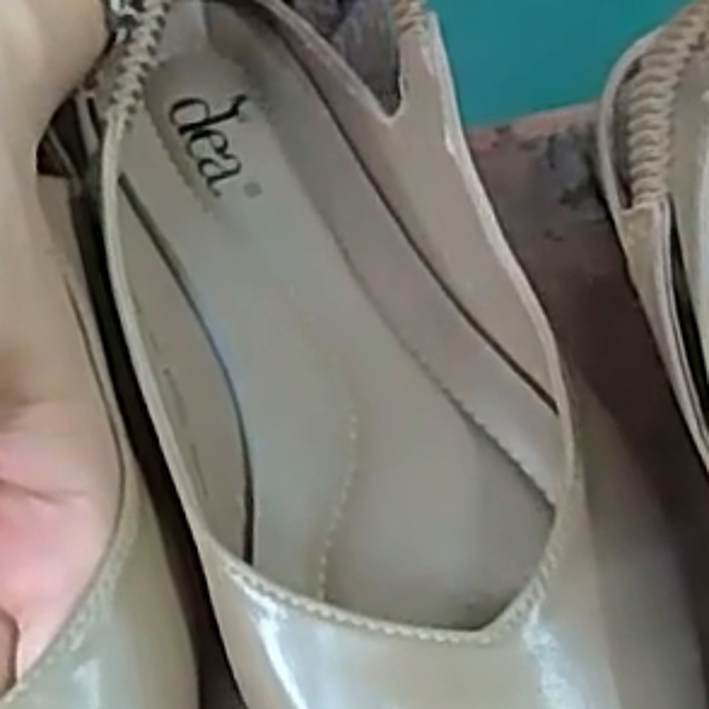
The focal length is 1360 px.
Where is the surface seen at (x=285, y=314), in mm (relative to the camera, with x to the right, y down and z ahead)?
(-15, -8, 294)

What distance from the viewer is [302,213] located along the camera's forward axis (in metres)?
0.307

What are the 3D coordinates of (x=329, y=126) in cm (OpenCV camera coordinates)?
(-0.6, -5.2, 31.5)

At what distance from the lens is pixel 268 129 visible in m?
0.317

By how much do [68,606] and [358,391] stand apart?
8.3 centimetres

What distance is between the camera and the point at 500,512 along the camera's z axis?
266 mm

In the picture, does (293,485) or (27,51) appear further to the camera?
(293,485)

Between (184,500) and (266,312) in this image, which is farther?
(266,312)

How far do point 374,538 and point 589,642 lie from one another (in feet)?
0.183

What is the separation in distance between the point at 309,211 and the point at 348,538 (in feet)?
0.266

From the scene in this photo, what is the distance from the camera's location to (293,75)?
1.052ft

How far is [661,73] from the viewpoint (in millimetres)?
263

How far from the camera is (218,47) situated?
1.067 feet

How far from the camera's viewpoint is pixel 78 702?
0.227 m

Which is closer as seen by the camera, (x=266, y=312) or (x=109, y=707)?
(x=109, y=707)

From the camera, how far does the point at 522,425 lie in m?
0.278

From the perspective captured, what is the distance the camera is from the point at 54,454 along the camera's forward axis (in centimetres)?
22.6

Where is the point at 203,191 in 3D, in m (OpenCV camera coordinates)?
(-0.034, -0.036, 0.305)

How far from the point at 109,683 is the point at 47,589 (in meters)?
0.019

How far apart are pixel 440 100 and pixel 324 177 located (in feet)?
0.140

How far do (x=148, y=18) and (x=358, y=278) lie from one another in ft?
0.234
